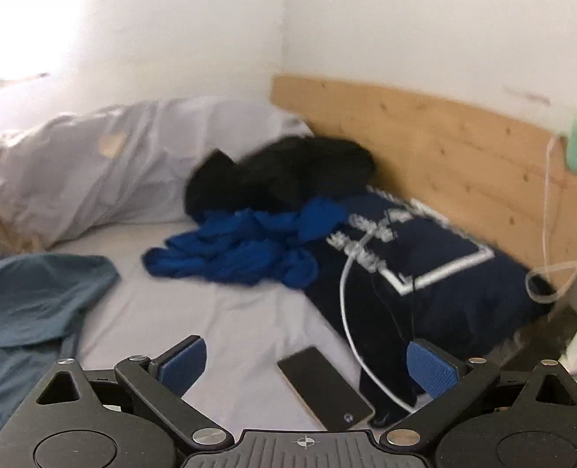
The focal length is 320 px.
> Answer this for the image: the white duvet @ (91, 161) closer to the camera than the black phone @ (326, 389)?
Nope.
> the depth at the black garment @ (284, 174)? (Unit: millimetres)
785 millimetres.
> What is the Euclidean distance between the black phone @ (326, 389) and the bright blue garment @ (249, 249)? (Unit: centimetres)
34.4 centimetres.
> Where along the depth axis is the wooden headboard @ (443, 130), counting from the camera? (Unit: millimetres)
699 millimetres.
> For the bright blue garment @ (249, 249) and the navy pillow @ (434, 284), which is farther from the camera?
The bright blue garment.
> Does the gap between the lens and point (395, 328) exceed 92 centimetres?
Nope.
